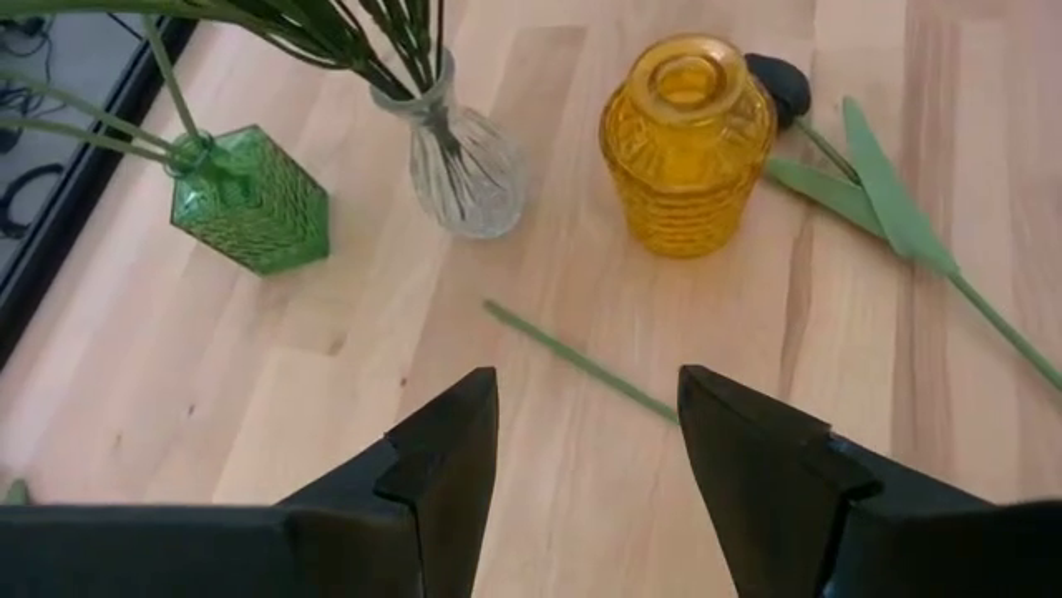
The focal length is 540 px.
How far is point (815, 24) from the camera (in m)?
0.319
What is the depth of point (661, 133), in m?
0.212
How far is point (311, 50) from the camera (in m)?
0.185
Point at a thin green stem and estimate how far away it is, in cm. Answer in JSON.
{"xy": [1023, 346], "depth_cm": 23.1}
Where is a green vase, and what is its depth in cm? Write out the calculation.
Location: (249, 208)
Opposite edges: (172, 206), (326, 196)
Apparent size = √((326 - 172)² + (206 - 196)²) = 154 px
Real size ≈ 8.6 cm
Depth = focal length × real size / apparent size = 540 × 8.6 / 154 = 30.2 cm
